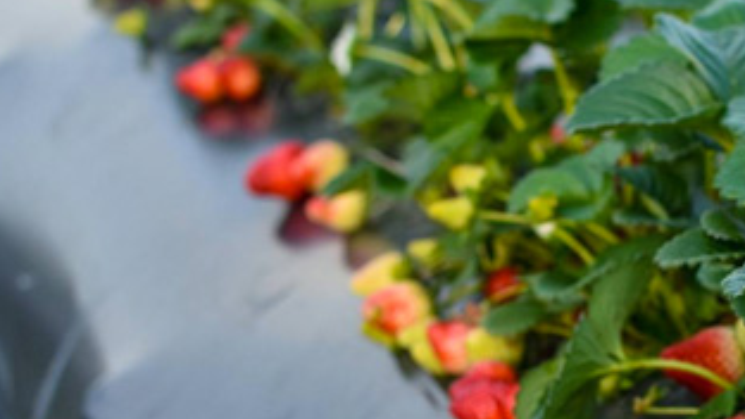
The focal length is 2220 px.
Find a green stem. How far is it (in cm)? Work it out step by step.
Position in the image: (670, 367)
Opposite edges: (605, 370), (731, 384)
Span in pixels = √((731 − 605)² + (384 − 370)²) = 127 px
Actual span ≈ 5.4 cm
Depth = focal length × actual span / span in pixels = 2220 × 5.4 / 127 = 94.4 cm
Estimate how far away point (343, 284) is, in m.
1.20
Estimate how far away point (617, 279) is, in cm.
95.5
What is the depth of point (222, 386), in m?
1.19
